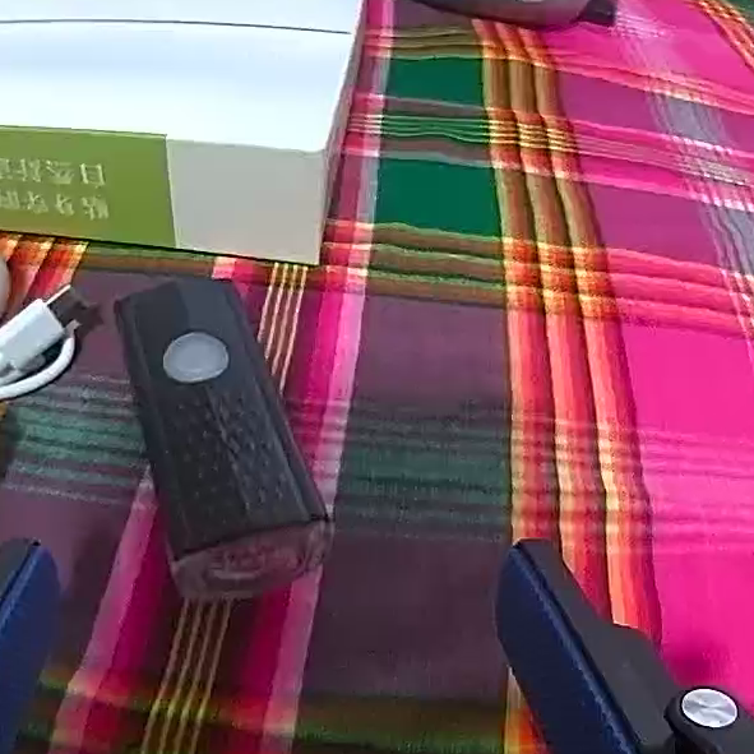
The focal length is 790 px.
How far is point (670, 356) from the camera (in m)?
0.18
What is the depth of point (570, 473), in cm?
15.7
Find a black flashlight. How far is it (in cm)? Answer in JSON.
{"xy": [222, 435], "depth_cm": 13.7}
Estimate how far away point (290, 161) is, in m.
0.18
